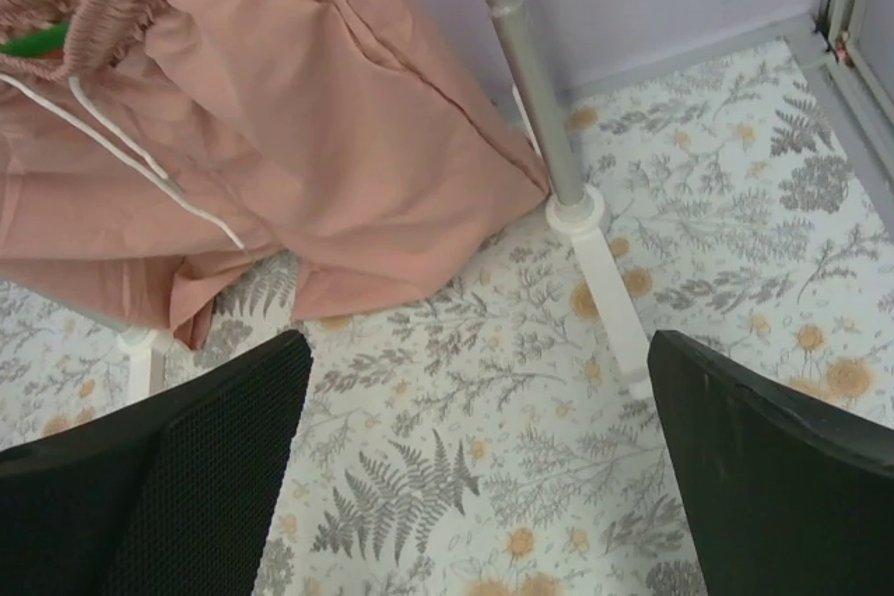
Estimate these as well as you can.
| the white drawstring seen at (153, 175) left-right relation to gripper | left |
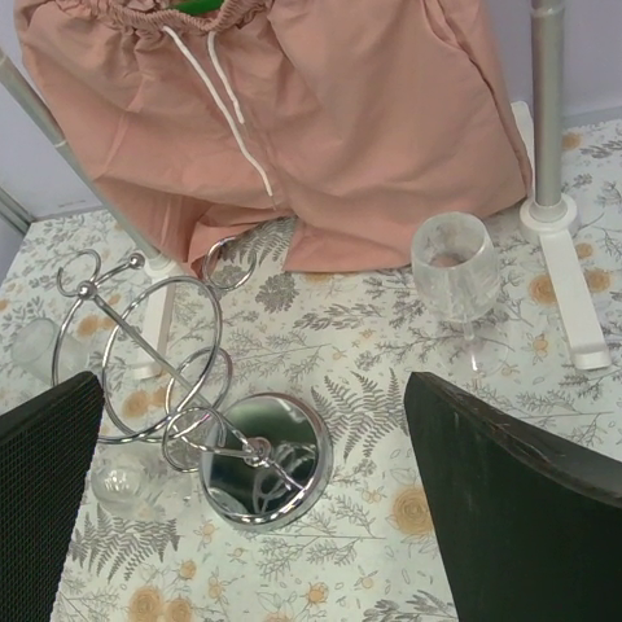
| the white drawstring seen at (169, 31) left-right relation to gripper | left |
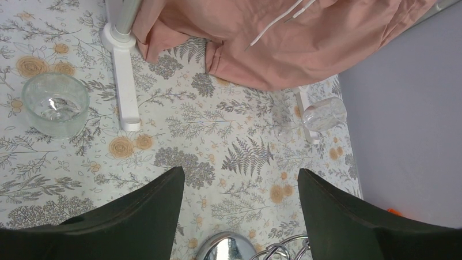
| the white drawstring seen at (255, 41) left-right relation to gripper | right |
